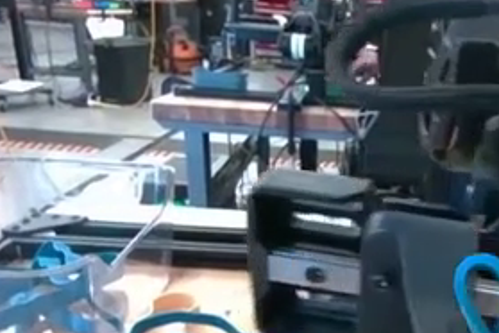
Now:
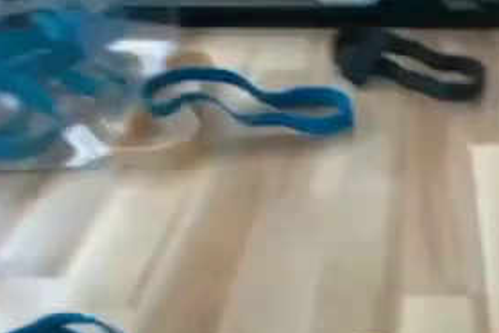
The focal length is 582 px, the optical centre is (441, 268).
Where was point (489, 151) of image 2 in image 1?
out of view
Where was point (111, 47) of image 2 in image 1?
[105, 287]
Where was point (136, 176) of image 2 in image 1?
out of view
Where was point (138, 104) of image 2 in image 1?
out of view
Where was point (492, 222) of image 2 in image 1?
out of view
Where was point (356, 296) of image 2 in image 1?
out of view
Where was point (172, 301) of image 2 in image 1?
out of view
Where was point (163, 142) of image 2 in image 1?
out of view
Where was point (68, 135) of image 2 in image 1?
out of view
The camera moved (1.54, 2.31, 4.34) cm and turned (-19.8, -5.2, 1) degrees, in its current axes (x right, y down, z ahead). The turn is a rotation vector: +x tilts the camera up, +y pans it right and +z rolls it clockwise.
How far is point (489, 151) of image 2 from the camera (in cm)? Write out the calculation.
Match in image 1: out of view, so can't triangulate
Depth ≈ 39.3 cm
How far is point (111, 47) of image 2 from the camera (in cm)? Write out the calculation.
Match in image 1: (105, 287)
Lens distortion: small
Corrected for the turn = (105, 287) rotated by (19.8, 5.2, -1) degrees = (157, 89)
Disparity in x = 157 - 111 = 46 px
Pixels from centre = 157 - 441 = -284 px
Depth = (focal length · move right - pixels from centre · move ahead) / disparity = (582 · 1.54 - (-284) · 4.34) / 46 = (896.28 - (-1232.56)) / 46 = 2128.84 / 46 = 46.3 cm
